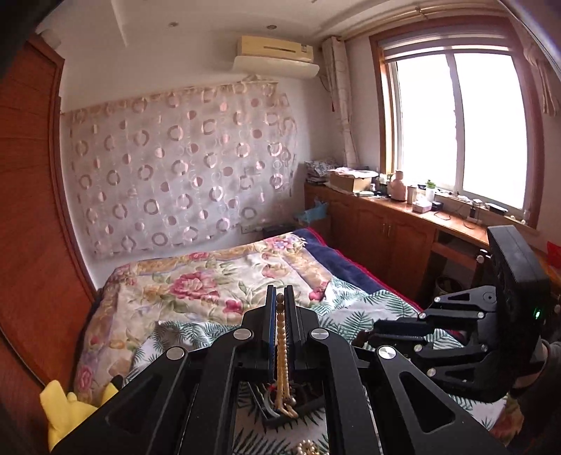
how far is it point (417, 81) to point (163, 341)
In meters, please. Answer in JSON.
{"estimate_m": 2.546}
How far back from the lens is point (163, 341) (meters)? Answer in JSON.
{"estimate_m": 0.697}
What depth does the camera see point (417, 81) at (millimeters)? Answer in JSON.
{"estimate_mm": 1247}
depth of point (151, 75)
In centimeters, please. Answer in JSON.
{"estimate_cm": 127.7}
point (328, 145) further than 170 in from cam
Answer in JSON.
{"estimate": false}
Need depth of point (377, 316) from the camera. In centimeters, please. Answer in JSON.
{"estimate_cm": 45.1}
